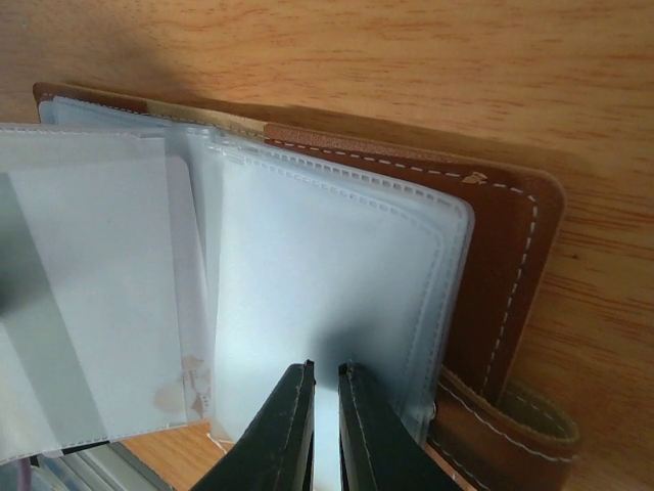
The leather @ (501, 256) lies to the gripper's right.
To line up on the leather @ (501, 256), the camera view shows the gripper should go up.
